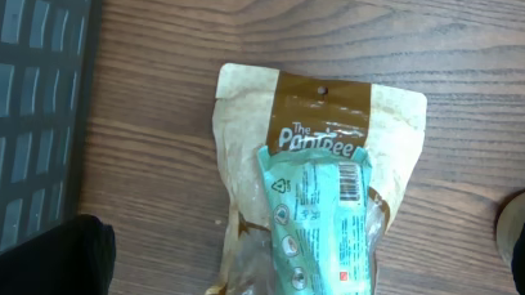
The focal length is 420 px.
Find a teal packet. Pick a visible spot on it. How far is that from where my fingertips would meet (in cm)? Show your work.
Where the fingertips would meet: pixel (304, 240), depth: about 9.5 cm
Teal packet: pixel (317, 182), depth: about 26.6 cm
Ahead = object depth - fingertip depth = 26.6 - 9.5 = 17.1 cm
Right of the fingertips: about 0.6 cm
Down from the fingertips: about 2.3 cm
Distance = sqrt(ahead^2 + right^2 + down^2) = sqrt(17.1^2 + 0.6^2 + 2.3^2) = 17.3 cm
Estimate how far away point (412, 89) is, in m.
0.314
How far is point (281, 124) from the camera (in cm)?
28.9
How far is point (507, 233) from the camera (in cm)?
29.2
